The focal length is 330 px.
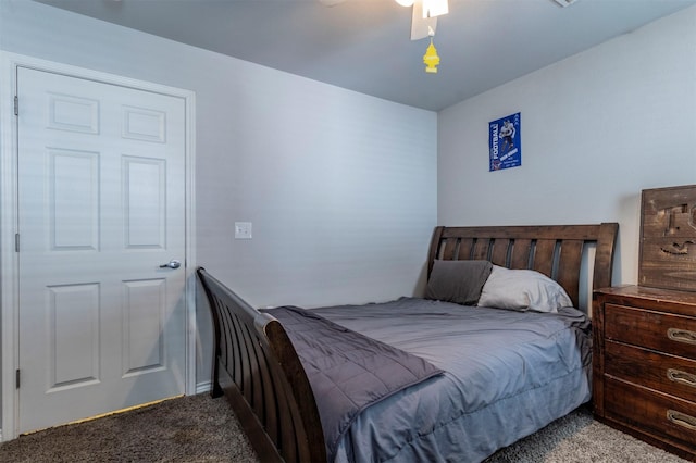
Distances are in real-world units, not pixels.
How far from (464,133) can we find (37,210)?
3.32m

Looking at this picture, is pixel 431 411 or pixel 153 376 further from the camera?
pixel 153 376

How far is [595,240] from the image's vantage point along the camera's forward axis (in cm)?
229

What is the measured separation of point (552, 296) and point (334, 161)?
1.96 metres

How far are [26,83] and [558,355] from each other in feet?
10.9

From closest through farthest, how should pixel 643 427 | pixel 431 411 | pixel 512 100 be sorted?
pixel 431 411, pixel 643 427, pixel 512 100

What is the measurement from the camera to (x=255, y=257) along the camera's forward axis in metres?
2.49

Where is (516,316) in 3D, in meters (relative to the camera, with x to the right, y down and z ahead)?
(1.08, 0.55, 2.11)

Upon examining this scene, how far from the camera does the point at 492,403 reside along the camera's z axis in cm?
142

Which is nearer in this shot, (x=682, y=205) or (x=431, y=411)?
(x=431, y=411)

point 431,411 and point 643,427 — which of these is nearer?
point 431,411

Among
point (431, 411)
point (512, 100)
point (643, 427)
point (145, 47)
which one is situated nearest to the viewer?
point (431, 411)

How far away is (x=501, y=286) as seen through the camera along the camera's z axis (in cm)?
242

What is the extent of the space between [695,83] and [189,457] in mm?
3425

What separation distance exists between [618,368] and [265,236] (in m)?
2.36

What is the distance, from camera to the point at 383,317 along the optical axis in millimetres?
2223

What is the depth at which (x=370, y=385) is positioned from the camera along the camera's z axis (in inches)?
46.0

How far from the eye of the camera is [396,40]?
2.17 metres

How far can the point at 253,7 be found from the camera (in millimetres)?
1872

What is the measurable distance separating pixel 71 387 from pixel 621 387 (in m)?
3.14

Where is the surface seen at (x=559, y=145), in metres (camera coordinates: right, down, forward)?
(1.63, -0.67, 2.52)

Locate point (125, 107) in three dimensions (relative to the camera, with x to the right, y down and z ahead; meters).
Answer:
(-1.42, -0.80, 2.09)

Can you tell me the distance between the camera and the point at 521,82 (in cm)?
274
